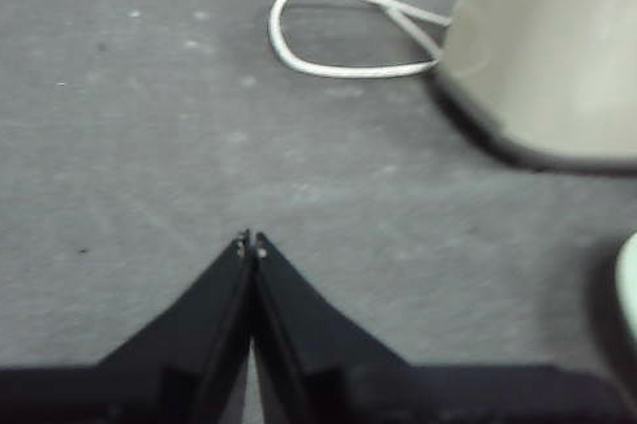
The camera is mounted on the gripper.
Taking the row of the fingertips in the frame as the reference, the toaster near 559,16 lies above it.
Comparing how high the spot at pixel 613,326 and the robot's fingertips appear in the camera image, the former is lower.
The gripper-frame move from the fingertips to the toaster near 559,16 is 18 centimetres to the right, 1 centimetre up and 24 centimetres forward.
